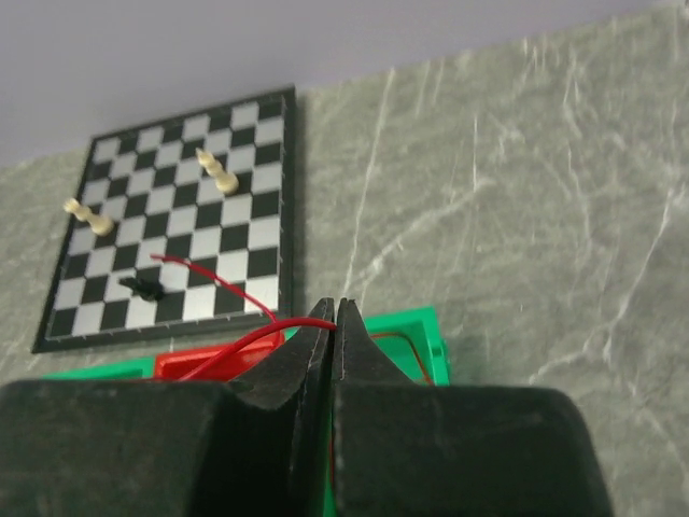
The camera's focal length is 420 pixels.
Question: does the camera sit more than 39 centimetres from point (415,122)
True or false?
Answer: True

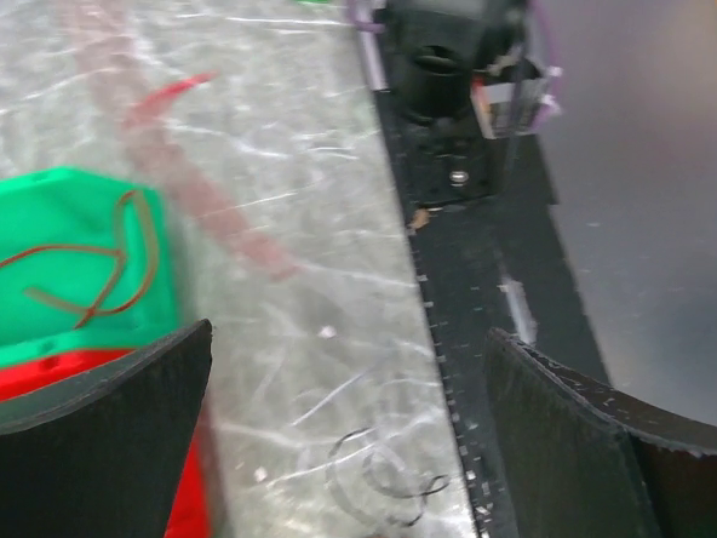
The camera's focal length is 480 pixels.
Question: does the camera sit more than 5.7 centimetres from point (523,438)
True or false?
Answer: True

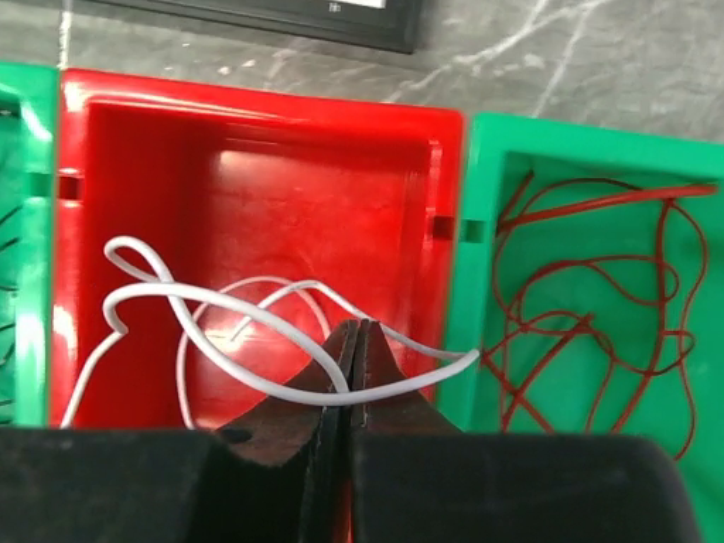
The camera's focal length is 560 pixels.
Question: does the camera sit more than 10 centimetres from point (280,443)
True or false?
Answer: False

